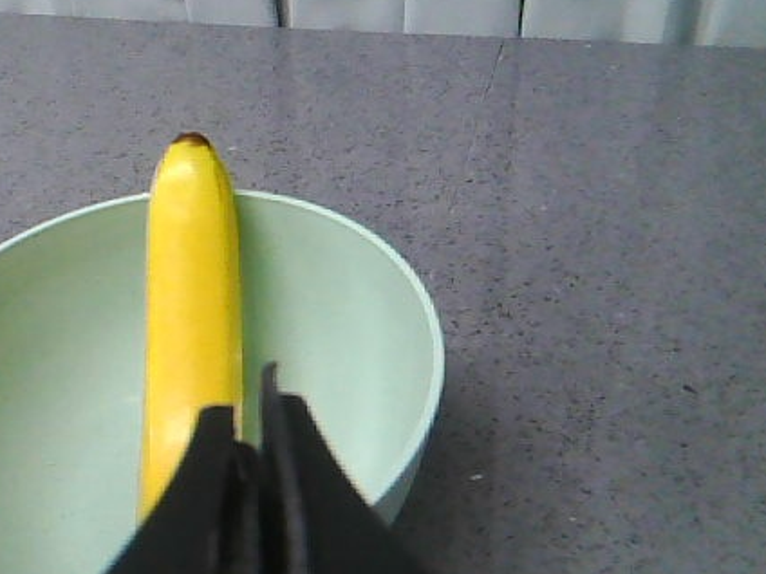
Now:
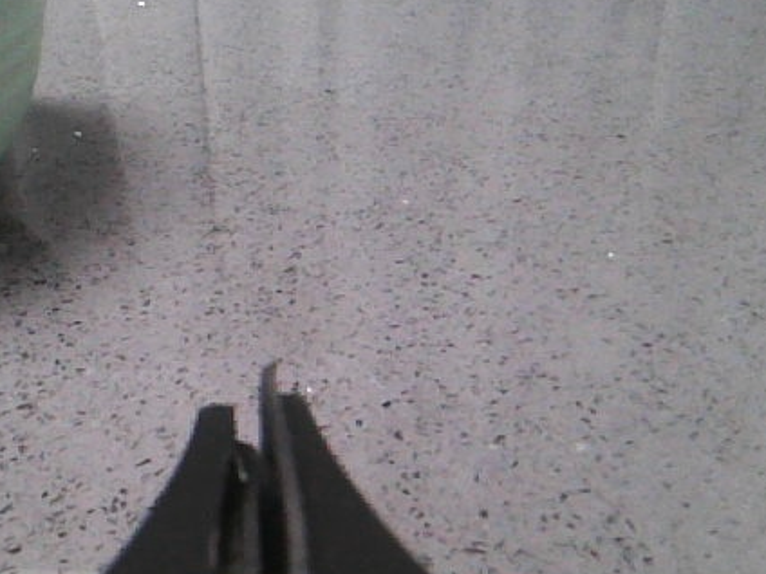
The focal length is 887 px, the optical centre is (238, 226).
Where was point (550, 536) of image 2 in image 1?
out of view
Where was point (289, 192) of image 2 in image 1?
out of view
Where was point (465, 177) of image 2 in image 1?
out of view
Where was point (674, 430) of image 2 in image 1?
out of view
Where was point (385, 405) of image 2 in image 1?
out of view
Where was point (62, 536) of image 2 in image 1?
out of view
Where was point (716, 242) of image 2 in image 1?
out of view
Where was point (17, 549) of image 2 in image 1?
out of view
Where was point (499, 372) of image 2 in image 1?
out of view
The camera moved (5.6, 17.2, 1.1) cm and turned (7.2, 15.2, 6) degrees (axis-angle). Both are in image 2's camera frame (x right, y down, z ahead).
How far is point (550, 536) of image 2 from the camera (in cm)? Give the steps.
Match in image 1: out of view, so can't triangulate
Estimated depth ≈ 18.8 cm
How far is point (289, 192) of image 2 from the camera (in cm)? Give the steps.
Match in image 1: out of view, so can't triangulate
Estimated depth ≈ 32.9 cm
